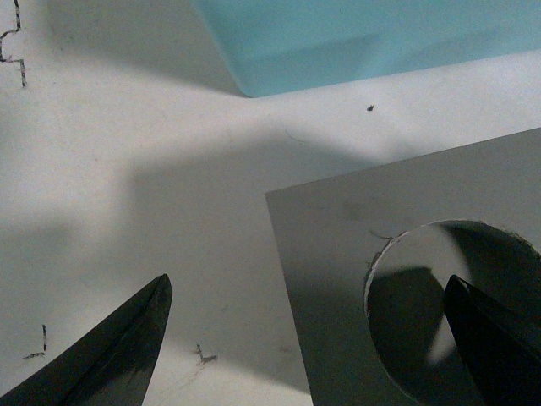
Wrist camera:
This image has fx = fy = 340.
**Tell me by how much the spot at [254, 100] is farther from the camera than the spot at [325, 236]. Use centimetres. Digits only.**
9.3

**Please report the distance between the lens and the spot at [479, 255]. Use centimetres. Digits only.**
10.3

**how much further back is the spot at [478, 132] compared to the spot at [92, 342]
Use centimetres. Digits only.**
10.4

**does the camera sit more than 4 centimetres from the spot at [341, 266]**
yes

